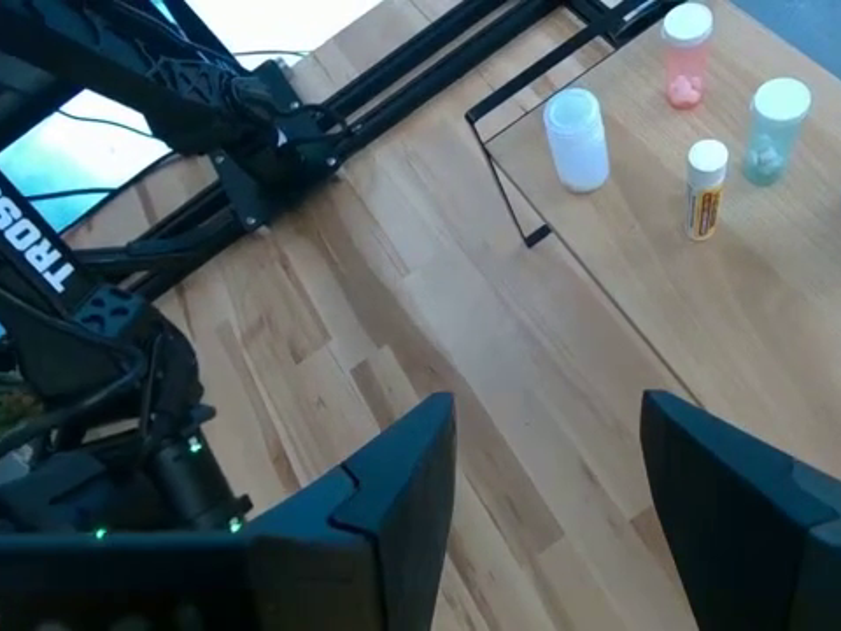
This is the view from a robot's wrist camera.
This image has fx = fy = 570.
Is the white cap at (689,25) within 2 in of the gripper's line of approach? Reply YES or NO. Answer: NO
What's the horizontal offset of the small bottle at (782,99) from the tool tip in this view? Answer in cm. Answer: right by 13.0 cm
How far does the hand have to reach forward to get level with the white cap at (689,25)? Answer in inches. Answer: approximately 10.2 in
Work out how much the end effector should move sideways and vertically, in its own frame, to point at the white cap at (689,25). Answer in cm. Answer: right by 9.2 cm, up by 9.7 cm
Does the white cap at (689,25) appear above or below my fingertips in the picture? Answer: above
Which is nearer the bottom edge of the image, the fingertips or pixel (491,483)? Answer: pixel (491,483)
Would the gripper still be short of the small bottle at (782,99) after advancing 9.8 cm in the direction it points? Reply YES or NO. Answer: YES
